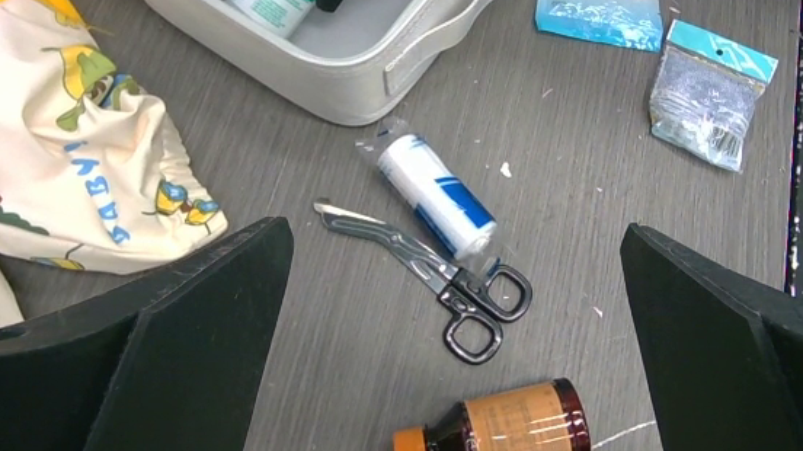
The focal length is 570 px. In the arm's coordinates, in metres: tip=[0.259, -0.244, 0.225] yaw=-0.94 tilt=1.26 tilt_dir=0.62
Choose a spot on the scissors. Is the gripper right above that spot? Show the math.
Scissors: at (457, 288)
Where the gripper would land: (451, 321)
Offset right in the picture ≈ 0.003 m
Offset up in the picture ≈ 0.020 m
Picture right, in the arm's axes = (cos(yaw), sin(yaw)) = (cos(-0.94), sin(-0.94)) = (0.590, -0.808)
Picture up, in the arm's axes = (-sin(yaw), cos(yaw)) = (0.808, 0.590)
Move = offset right * picture right + offset up * picture up = 0.003 * (0.590, -0.808) + 0.020 * (0.808, 0.590) = (0.018, 0.009) m
New position = tip + move = (0.259, -0.244) + (0.018, 0.009) = (0.277, -0.235) m
Length of the move = sqrt(0.018^2 + 0.009^2) = 0.02012 m
Lined up (within 0.02 m)? 0.02012 >= 0.02, so no
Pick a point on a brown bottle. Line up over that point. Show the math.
Brown bottle: at (518, 434)
Where the gripper would land: (451, 321)
Offset right in the picture ≈ 0.034 m
Offset up in the picture ≈ -0.060 m
Picture right, in the arm's axes = (cos(yaw), sin(yaw)) = (cos(-0.94), sin(-0.94)) = (0.590, -0.808)
Picture up, in the arm's axes = (-sin(yaw), cos(yaw)) = (0.808, 0.590)
Move = offset right * picture right + offset up * picture up = 0.034 * (0.590, -0.808) + (-0.060) * (0.808, 0.590) = (-0.028, -0.063) m
New position = tip + move = (0.259, -0.244) + (-0.028, -0.063) = (0.231, -0.307) m
Length of the move = sqrt((-0.028)^2 + (-0.063)^2) = 0.069 m
Lined up before moving (within 0.02 m)? 0.069 >= 0.02, so no
